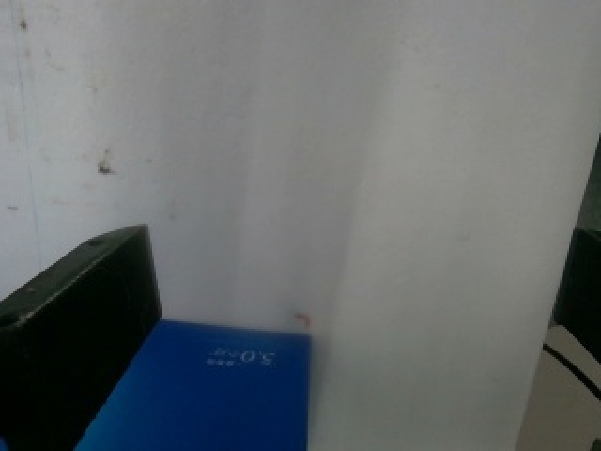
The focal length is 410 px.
1. What depth does the camera see the spot at pixel (523, 42) at?
Options: 7.7 in | 3.5 in
7.7 in
2. Next, the distance between the spot at pixel (489, 83) and the spot at pixel (393, 160).
Options: 2.4 in | 1.2 in | 4.9 in | 10.0 in
2.4 in
3. Distance of the spot at pixel (399, 121) from camera < 5 in?
Options: Yes | No
No
4. i need the depth for the spot at pixel (434, 322)
Options: 31.6 in | 17.2 in | 9.3 in
9.3 in
